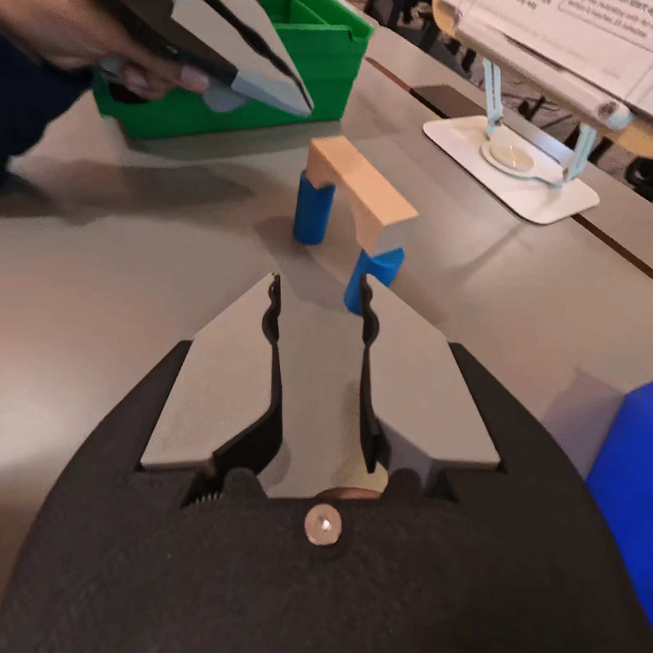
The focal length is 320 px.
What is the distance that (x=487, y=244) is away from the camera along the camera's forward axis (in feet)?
1.103

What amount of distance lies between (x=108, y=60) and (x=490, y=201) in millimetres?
392

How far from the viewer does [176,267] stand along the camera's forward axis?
0.809 ft

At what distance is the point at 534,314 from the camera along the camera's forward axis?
0.969 feet

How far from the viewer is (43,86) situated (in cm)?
20.2

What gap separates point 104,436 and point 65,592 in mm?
27

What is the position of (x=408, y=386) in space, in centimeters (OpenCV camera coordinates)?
(2.0, 1.5, 8.0)

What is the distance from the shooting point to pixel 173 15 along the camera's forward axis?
16.1 cm

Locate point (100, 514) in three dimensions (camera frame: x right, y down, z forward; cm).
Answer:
(-3.9, 3.2, 5.6)

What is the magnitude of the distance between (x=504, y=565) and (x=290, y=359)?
18.5 cm

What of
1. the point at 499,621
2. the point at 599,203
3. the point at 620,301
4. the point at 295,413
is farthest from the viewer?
the point at 599,203

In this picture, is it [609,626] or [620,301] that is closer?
[609,626]

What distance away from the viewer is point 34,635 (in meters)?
0.044

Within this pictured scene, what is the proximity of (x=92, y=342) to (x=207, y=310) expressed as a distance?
0.240 feet

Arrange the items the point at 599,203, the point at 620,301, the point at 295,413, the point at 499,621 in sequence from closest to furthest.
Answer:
the point at 499,621, the point at 295,413, the point at 620,301, the point at 599,203

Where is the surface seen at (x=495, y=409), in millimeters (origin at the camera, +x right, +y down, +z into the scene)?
(39, 19, 76)

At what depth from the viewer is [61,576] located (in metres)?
0.049

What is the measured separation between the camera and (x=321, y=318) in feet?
0.814

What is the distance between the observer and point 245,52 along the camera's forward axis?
18.8 centimetres

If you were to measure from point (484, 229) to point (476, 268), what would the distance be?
6.8 cm

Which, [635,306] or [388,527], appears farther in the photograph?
[635,306]

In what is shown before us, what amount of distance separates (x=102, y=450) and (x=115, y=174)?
31.5cm
